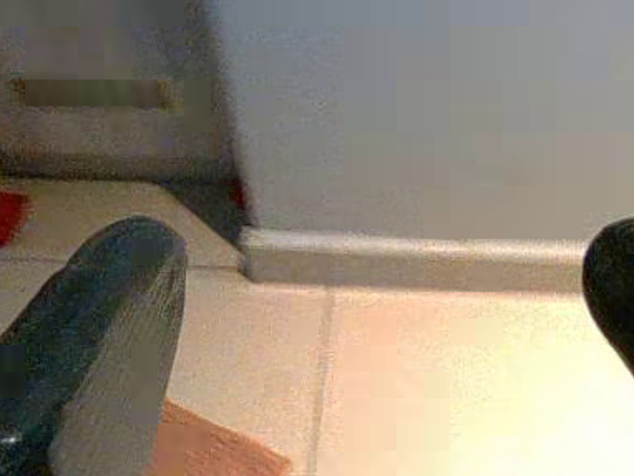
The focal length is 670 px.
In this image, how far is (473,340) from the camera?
90.0 cm

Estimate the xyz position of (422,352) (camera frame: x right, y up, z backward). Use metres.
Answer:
(0.141, -0.152, -0.900)

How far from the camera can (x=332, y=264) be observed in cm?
94.1

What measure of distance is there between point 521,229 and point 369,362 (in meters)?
0.266

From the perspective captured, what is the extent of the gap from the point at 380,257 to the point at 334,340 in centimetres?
12.9

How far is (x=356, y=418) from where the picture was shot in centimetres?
86.0

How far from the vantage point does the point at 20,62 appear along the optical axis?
3.085 feet

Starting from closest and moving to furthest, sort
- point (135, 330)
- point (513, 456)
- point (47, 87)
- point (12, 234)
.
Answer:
1. point (135, 330)
2. point (513, 456)
3. point (47, 87)
4. point (12, 234)

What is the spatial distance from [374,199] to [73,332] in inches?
31.61

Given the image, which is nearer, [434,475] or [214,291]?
[434,475]

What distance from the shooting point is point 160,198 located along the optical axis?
111.6 cm

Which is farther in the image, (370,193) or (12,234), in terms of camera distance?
(12,234)

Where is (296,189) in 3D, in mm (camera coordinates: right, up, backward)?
(-26, 62, -867)

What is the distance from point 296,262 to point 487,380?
299mm

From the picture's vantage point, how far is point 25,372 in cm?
6.3

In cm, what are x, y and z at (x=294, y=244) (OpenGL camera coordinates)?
(-3.0, -0.9, -92.5)

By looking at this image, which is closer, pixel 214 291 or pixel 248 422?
pixel 248 422

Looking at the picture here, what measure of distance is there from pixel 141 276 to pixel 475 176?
2.510ft

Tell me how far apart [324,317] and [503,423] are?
0.274 metres

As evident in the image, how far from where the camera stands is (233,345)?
3.077ft

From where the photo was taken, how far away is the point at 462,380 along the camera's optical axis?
0.871 m

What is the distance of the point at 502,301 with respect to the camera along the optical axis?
3.051 ft

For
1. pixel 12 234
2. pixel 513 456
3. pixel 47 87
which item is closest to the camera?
pixel 513 456
